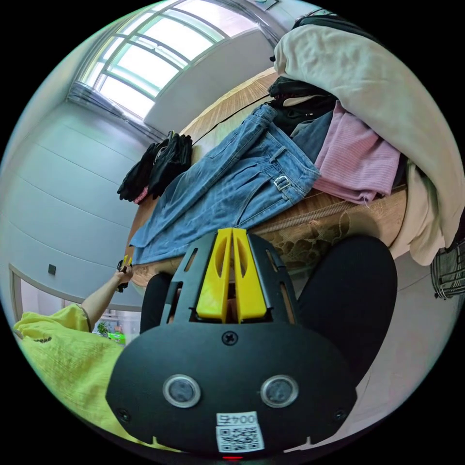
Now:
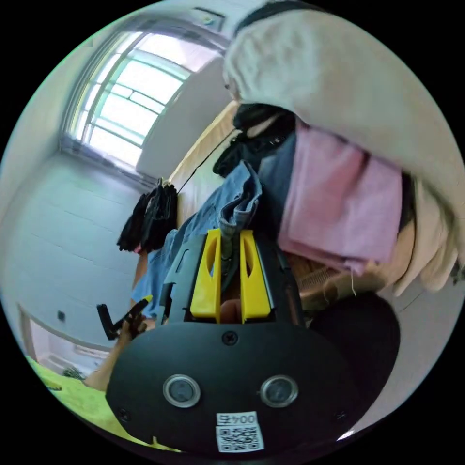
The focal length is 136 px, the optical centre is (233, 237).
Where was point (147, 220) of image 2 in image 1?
[157, 166]
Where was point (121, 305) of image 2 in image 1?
[115, 256]
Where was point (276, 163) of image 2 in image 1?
[311, 128]
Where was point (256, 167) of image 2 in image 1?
[290, 129]
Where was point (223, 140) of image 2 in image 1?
[251, 103]
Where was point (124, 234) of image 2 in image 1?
[128, 181]
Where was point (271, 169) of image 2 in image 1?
[305, 131]
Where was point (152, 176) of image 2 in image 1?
[160, 130]
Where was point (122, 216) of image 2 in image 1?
[123, 167]
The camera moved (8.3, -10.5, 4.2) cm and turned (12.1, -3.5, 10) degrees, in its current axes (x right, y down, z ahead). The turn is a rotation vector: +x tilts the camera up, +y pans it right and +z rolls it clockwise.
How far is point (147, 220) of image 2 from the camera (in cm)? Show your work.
In image 1: (157, 166)
Lens distortion: too large to triangulate
Depth ≈ 85.6 cm
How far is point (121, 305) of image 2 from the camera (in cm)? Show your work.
In image 1: (115, 256)
Lens distortion: too large to triangulate
Depth ≈ 138.2 cm
